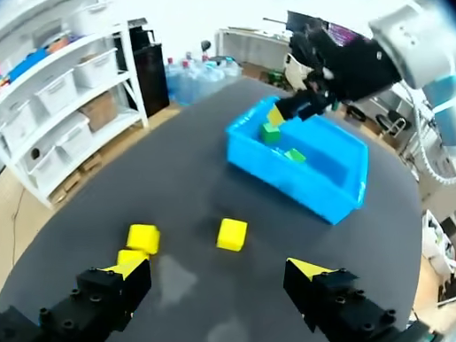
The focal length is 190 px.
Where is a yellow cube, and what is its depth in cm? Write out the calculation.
Location: (232, 229)
Endpoints: (228, 249), (235, 219)
Size in the image = sqrt((235 - 228)**2 + (249 - 219)**2) = 31 px
Physical size ~ 3.9 cm
Distance = focal length * physical size / size in the image = 190 * 3.9 / 31 = 23.9 cm
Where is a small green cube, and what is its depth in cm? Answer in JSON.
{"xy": [270, 133], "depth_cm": 33.3}
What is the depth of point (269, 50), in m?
1.94
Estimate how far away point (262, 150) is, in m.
0.25
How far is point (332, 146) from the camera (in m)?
0.32
